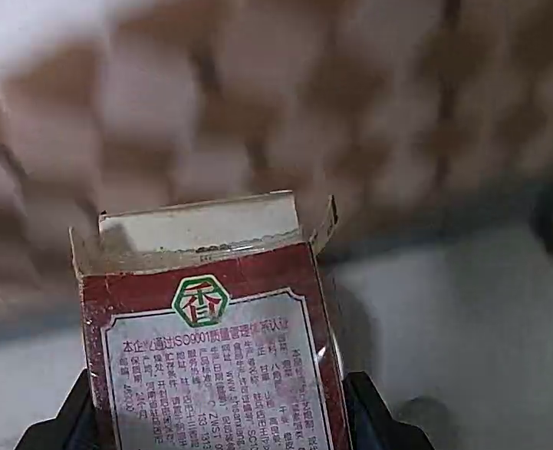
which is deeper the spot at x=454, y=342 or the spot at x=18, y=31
the spot at x=454, y=342
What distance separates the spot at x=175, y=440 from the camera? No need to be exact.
10 cm
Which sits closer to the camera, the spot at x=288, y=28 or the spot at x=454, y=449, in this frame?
the spot at x=288, y=28
